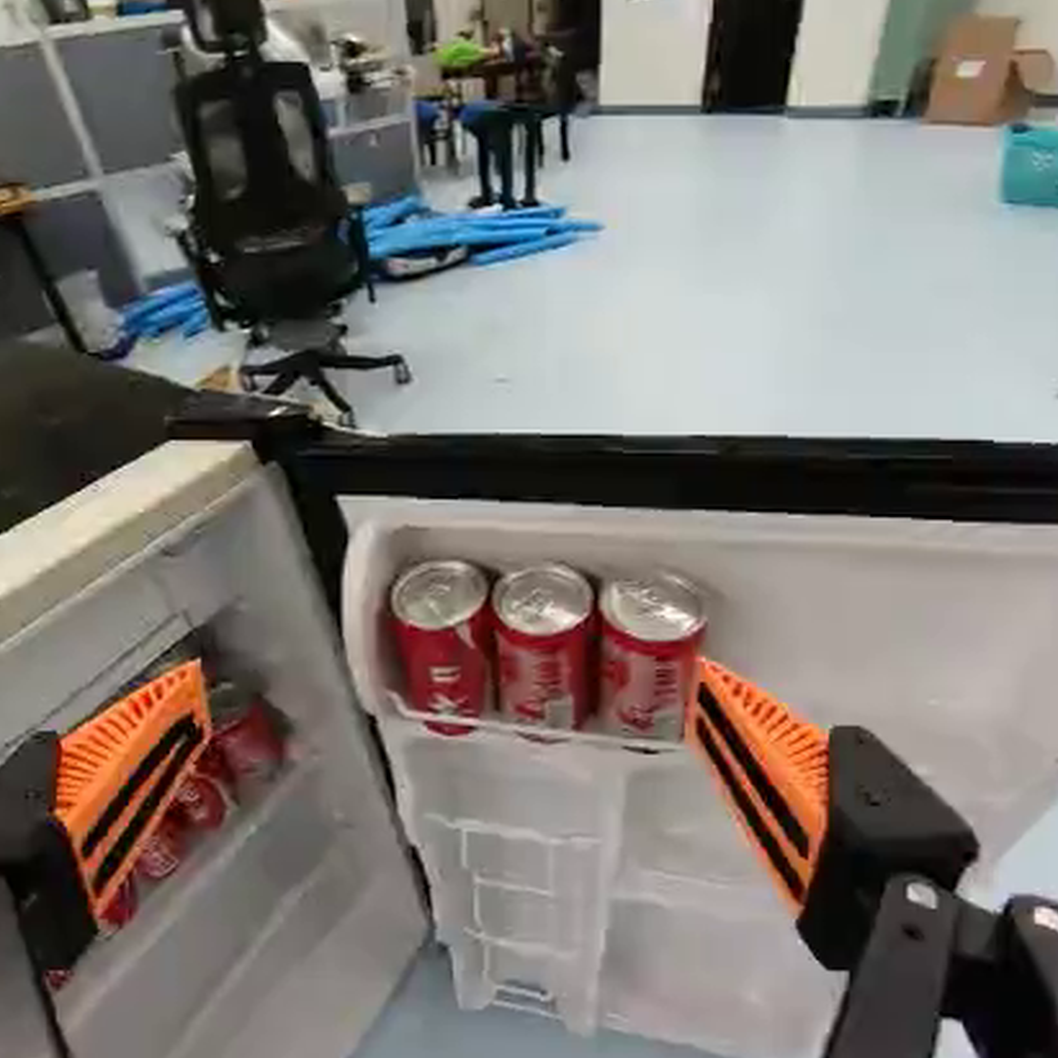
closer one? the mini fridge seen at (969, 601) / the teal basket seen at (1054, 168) the mini fridge
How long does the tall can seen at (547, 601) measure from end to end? about 9.3 cm
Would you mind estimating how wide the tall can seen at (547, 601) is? about 5.0 cm
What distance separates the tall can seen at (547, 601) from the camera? about 33.4 cm
